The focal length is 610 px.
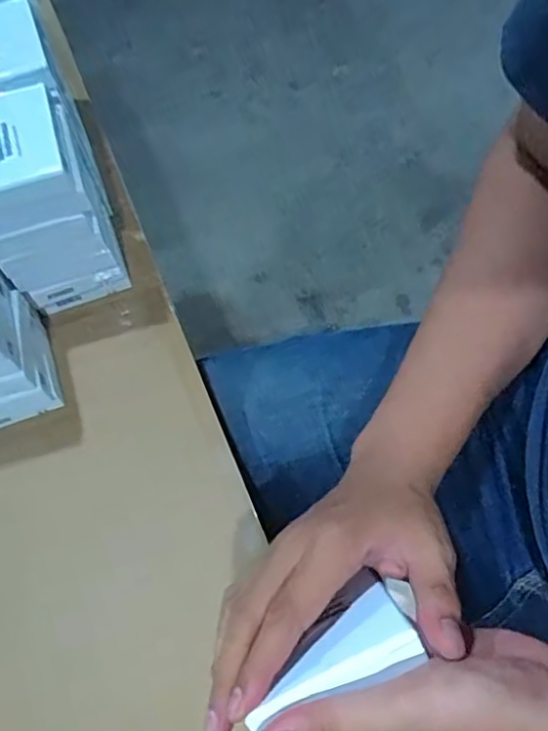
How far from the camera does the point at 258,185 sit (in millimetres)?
1656

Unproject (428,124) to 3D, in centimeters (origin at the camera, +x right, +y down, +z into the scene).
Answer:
(43.6, -62.4, 184.8)

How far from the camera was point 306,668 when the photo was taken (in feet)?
0.84

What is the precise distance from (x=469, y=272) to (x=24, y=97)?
0.34 meters

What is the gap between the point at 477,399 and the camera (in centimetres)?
37.5

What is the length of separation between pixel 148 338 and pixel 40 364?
94 millimetres

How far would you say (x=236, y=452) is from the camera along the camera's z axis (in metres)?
0.53

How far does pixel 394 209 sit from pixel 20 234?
52.97 inches

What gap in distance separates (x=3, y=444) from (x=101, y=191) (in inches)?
9.71

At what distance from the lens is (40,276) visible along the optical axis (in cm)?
54.6

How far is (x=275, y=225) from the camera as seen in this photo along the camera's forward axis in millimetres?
1687

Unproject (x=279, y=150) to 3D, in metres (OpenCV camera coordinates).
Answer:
(0.025, -0.498, 1.677)

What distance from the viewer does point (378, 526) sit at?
0.30 m

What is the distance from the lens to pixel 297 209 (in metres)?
1.69

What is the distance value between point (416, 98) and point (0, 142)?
1.58 meters

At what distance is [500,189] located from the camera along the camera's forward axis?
426 millimetres

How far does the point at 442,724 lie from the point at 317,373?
0.32m

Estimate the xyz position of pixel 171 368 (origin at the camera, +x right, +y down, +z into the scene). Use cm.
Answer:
(-8.7, 1.1, 55.5)
